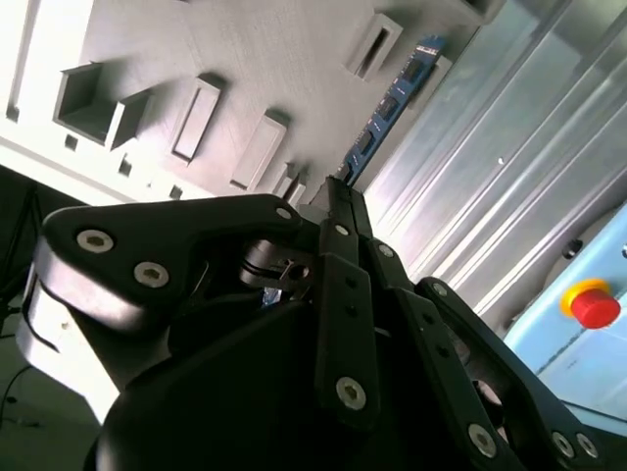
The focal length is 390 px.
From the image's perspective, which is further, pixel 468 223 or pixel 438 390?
pixel 468 223

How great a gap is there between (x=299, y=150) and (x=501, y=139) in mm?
144

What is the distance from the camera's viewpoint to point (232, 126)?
0.26 metres

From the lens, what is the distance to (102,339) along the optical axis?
71mm

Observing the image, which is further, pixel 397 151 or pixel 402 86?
pixel 397 151

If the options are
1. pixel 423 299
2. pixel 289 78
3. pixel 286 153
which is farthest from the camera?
pixel 286 153

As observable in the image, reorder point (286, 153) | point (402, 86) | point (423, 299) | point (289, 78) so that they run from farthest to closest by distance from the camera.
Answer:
point (286, 153) → point (289, 78) → point (402, 86) → point (423, 299)

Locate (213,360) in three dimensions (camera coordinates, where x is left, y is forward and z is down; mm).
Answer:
(17, 68, 22)

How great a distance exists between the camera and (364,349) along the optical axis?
0.08m

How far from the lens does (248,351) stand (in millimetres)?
73

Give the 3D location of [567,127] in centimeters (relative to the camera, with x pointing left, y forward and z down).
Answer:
(-18.1, 27.2, -7.4)

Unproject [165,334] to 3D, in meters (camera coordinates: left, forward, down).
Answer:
(0.029, 0.076, 0.020)

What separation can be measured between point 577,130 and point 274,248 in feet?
0.88

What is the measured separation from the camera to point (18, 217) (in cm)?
109.2

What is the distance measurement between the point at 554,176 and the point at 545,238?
0.179 ft

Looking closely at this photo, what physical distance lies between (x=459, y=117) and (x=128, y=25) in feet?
0.72

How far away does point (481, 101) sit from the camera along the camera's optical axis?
0.26m

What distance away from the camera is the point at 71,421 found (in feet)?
4.99

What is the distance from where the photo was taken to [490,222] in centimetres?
30.8

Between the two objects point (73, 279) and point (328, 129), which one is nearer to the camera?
point (73, 279)

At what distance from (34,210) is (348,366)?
1305 millimetres

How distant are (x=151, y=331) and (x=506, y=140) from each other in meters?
0.28

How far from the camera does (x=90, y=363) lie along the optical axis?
70 mm
